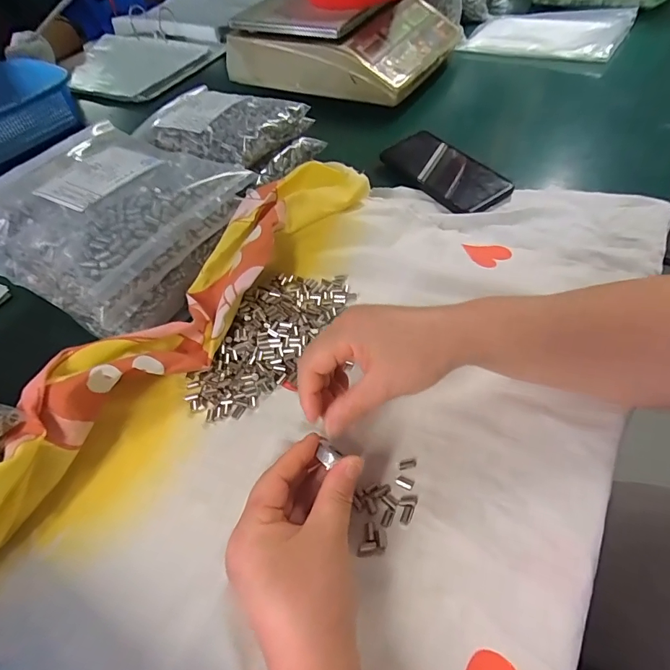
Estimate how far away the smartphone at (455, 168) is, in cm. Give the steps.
Edges: (396, 143), (494, 204)
Actual size across the line of sight ≈ 14.0 cm
Size in the image = sqrt((494 - 396)^2 + (204 - 143)^2) = 115 px
Focal length ≈ 420 px
Depth = focal length * actual size / size in the image = 420 * 14.0 / 115 = 51.1 cm
